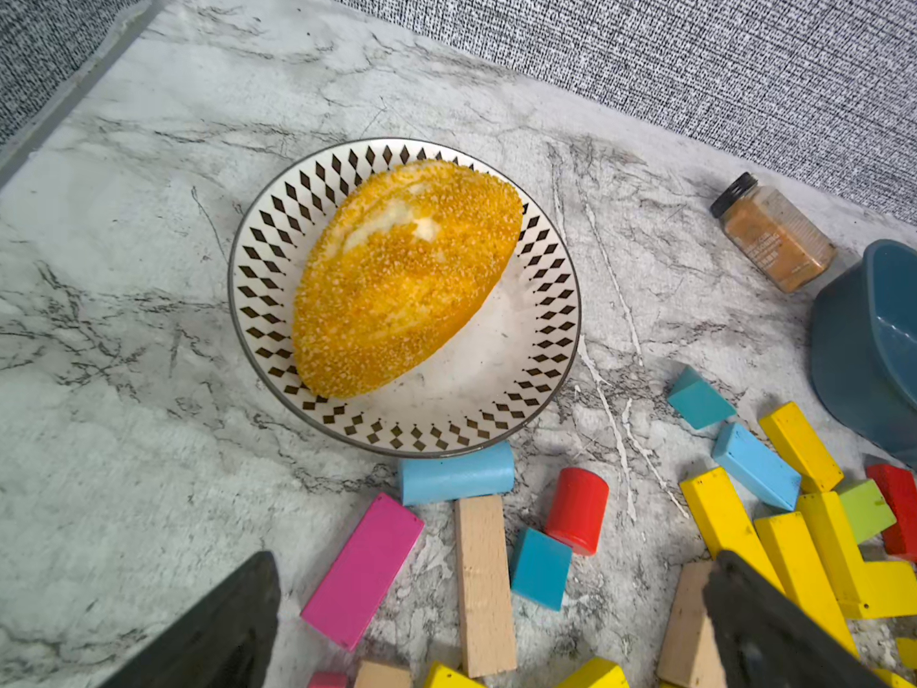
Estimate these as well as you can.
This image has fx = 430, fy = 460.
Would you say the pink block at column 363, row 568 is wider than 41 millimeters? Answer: No
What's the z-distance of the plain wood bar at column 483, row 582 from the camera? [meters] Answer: 0.217 meters
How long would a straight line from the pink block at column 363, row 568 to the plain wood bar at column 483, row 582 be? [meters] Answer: 0.059 meters
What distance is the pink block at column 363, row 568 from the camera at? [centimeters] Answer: 20.5 centimeters
